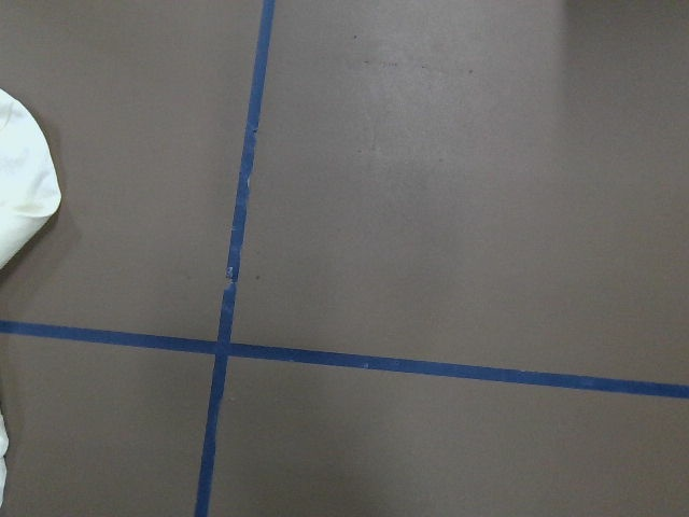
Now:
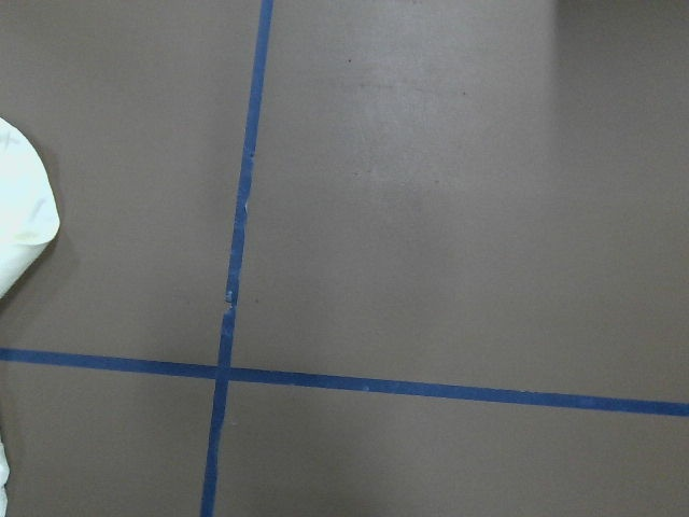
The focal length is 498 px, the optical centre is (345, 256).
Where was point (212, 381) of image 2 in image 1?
[212, 357]
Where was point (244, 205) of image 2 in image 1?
[247, 181]
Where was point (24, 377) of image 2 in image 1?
[24, 349]
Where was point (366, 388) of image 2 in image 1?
[366, 365]
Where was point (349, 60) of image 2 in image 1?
[354, 36]
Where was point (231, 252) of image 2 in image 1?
[233, 228]
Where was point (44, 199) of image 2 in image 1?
[46, 173]
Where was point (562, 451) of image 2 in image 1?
[562, 432]
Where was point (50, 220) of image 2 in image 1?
[51, 193]
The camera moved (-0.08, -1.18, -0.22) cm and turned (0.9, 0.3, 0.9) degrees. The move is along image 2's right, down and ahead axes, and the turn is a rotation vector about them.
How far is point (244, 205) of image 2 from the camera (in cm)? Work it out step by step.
Same point in image 1: (247, 181)
Lens distortion: small
With the camera's turn undone = (247, 181) rotated by (-0.9, -0.3, -0.9) degrees = (243, 190)
Disparity in y = 190 - 205 = -15 px
Pixels from centre = 190 - 256 = -66 px
Depth = (focal length × move down - pixels from centre × move ahead) / disparity = (498 × (-1.18) - (-66) × (-0.22)) / (-15) = (-587.64 - 14.52) / (-15) = -602.16 / (-15) = 40.1 cm
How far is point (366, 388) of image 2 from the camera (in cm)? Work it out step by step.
Same point in image 1: (366, 365)
Lens distortion: small
With the camera's turn undone = (366, 365) rotated by (-0.9, -0.3, -0.9) degrees = (365, 373)
Disparity in y = 373 - 388 = -15 px
Pixels from centre = 373 - 256 = 117 px
Depth = (focal length × move down - pixels from centre × move ahead) / disparity = (498 × (-1.18) - 117 × (-0.22)) / (-15) = (-587.64 - (-25.74)) / (-15) = -561.9 / (-15) = 37.5 cm
